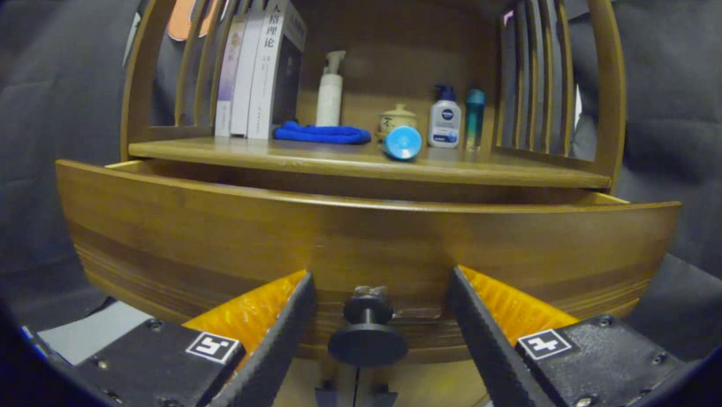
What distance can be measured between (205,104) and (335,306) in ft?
1.27

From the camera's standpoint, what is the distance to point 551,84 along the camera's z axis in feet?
1.03

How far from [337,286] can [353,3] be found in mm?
612

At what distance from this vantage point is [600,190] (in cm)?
23.2

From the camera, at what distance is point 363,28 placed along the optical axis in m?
0.48

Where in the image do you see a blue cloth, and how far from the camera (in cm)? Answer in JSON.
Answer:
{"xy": [321, 134], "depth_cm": 41.5}

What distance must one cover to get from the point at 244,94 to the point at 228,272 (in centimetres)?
34.0

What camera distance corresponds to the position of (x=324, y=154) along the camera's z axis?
267mm

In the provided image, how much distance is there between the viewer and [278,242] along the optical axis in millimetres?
142

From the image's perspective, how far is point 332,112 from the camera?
49.2 centimetres

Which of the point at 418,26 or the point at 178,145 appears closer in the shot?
the point at 178,145

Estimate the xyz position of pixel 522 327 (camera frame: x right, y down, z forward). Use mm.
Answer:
(58, 57, 84)

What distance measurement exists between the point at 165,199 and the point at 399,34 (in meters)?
0.56

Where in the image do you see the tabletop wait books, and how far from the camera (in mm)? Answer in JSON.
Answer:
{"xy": [262, 69], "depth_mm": 364}

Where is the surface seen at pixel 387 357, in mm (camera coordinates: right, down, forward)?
(10, 82, 112)

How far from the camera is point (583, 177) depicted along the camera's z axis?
8.87 inches

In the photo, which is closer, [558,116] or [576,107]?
[558,116]

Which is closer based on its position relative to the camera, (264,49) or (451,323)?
(451,323)

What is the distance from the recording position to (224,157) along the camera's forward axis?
21.9 centimetres
